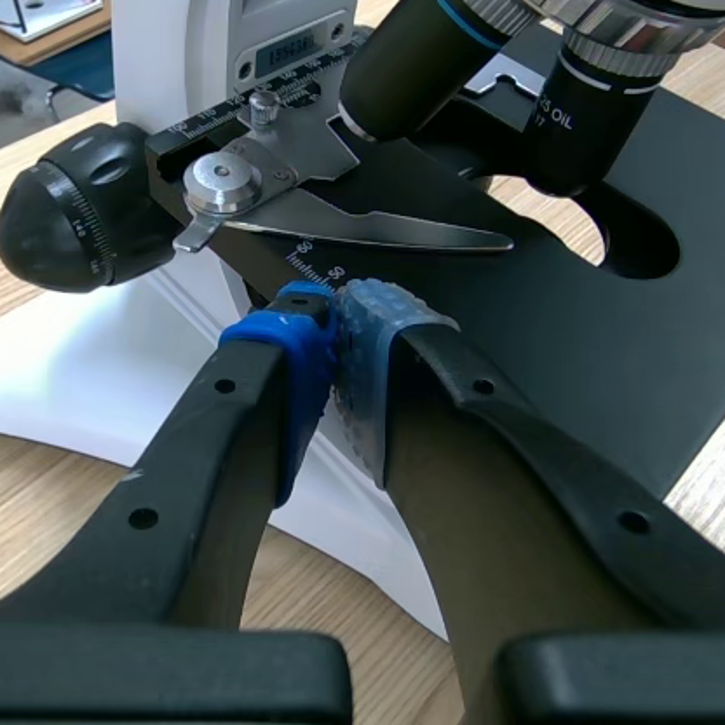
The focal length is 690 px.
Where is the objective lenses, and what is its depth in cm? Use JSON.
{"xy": [445, 30], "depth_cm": 13.1}
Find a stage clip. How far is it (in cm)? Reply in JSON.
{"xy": [361, 222], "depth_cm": 15.8}
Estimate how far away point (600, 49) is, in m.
0.13
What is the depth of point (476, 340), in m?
0.14
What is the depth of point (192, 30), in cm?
19.0
